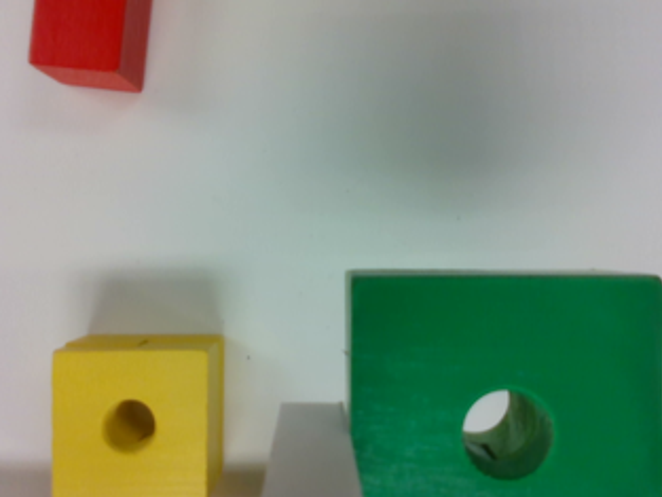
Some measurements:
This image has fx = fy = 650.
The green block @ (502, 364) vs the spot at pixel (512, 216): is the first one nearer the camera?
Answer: yes
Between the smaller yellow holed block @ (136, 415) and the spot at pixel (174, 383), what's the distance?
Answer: Somewhere around 2.6 cm.
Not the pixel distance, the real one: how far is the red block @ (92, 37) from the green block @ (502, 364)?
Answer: Straight line: 16.0 cm.
